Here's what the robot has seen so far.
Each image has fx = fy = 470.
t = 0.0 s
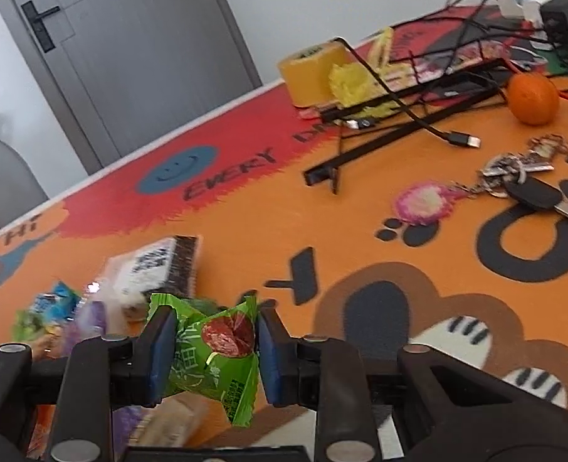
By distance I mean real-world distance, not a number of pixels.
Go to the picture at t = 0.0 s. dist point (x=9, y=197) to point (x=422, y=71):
88.5 cm
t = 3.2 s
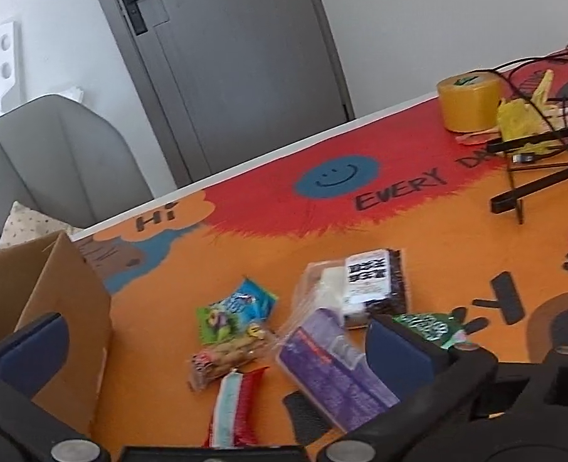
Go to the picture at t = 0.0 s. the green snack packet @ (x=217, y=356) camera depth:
12.2 cm
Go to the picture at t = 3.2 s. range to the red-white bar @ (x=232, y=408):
25.5 cm
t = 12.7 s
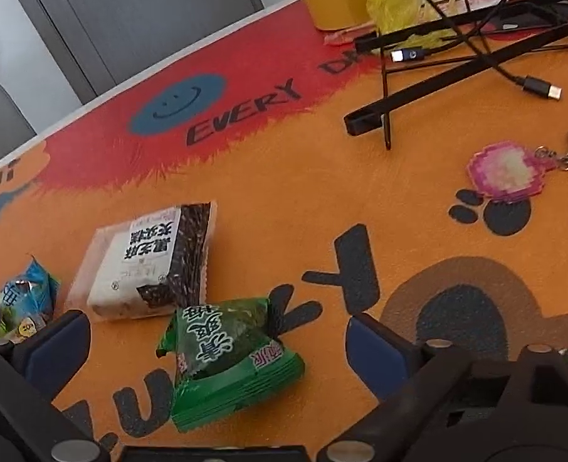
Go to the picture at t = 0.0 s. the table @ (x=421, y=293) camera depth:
23.6 cm
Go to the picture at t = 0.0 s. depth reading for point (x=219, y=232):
35.4 cm
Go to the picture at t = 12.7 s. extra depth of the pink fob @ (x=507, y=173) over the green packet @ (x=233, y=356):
5.6 cm
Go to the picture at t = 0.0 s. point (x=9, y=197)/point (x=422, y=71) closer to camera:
Point (x=422, y=71)
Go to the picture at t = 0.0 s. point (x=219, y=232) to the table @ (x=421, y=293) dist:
17.2 cm
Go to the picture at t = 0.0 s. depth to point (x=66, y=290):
31.5 cm
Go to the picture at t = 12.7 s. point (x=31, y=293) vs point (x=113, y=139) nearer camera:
Point (x=31, y=293)
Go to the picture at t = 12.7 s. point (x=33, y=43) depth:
154.0 cm
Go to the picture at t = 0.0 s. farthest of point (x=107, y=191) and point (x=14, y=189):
Point (x=14, y=189)
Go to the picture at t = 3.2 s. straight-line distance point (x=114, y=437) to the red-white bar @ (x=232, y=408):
9.2 cm
